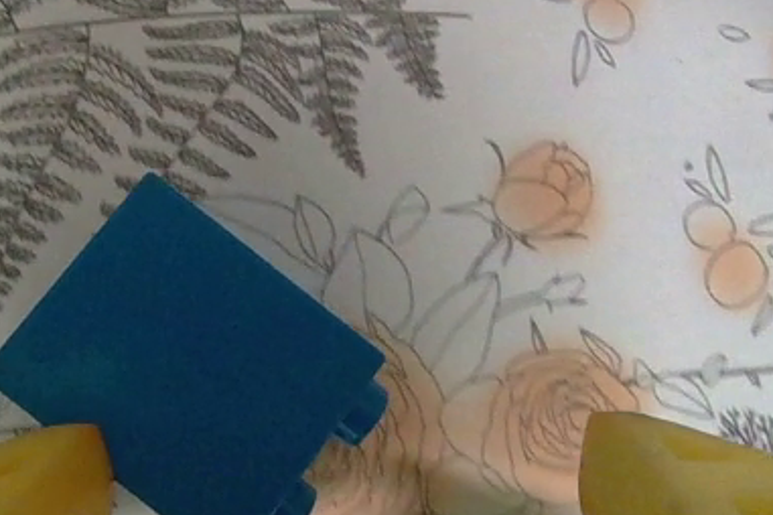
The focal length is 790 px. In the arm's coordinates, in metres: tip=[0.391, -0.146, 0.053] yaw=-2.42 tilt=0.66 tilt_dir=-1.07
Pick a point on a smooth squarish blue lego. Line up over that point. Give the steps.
Smooth squarish blue lego: at (187, 361)
Going straight down, the gripper lands at: (342, 458)
Offset right in the picture ~ -0.018 m
Offset up in the picture ~ 0.012 m
Picture right, in the arm's axes = (cos(yaw), sin(yaw)) = (cos(-2.42), sin(-2.42)) = (-0.751, -0.661)
Picture up, in the arm's axes = (-sin(yaw), cos(yaw)) = (0.661, -0.751)
Move = offset right * picture right + offset up * picture up = -0.018 * (-0.751, -0.661) + 0.012 * (0.661, -0.751) = (0.021, 0.003) m
New position = tip + move = (0.391, -0.146) + (0.021, 0.003) = (0.412, -0.143) m
Distance to move = sqrt(0.021**2 + 0.003**2) = 0.021 m
Lined up before the move (within 0.02 m)? 0.021 >= 0.02, so no
